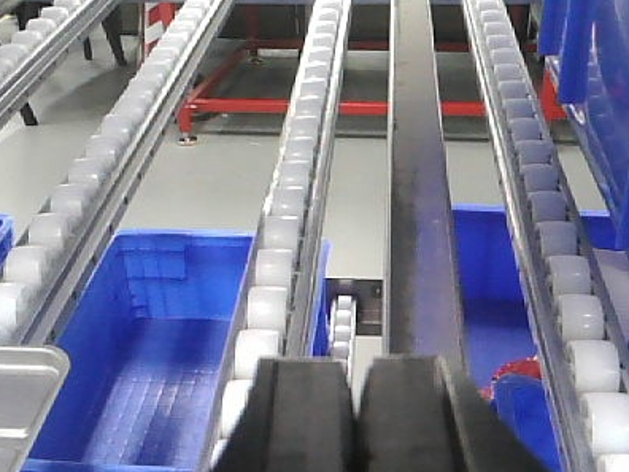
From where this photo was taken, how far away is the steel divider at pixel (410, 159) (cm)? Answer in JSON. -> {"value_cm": 55.9}
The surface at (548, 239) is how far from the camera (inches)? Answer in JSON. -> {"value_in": 19.1}
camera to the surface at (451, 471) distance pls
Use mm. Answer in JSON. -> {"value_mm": 92}
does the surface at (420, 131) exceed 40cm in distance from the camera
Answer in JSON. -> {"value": true}
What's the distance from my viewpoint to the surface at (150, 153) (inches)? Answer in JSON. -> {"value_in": 26.0}
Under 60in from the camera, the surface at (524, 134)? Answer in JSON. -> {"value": true}
